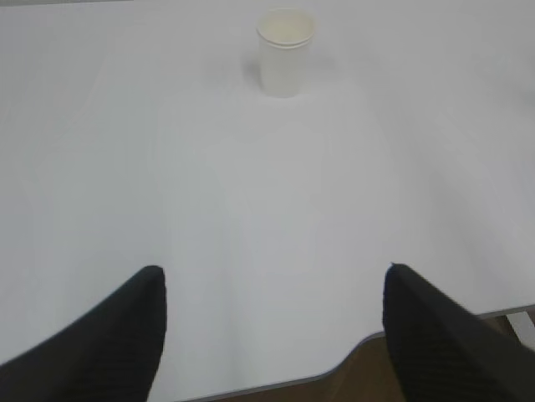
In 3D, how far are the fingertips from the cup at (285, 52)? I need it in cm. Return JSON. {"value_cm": 40.3}
